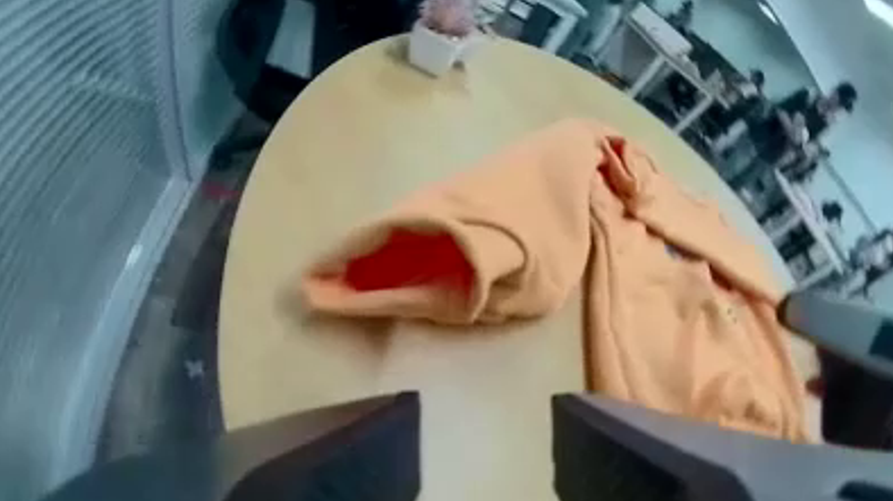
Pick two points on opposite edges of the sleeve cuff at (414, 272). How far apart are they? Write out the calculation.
Real size ≈ 4.7 cm
Edges: (410, 315), (419, 223)
Size in the image = √((419 − 410)² + (315 − 223)²) = 92 px
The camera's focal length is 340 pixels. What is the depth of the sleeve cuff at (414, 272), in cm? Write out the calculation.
Distance from the camera = focal length × real size ÷ size in the image = 340 × 4.7 ÷ 92 = 17.4 cm
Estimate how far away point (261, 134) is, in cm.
90.4
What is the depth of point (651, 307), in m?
0.28
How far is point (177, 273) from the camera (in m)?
0.68
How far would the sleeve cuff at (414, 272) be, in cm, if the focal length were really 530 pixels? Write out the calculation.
Distance from the camera = focal length × real size ÷ size in the image = 530 × 4.7 ÷ 92 = 27.1 cm
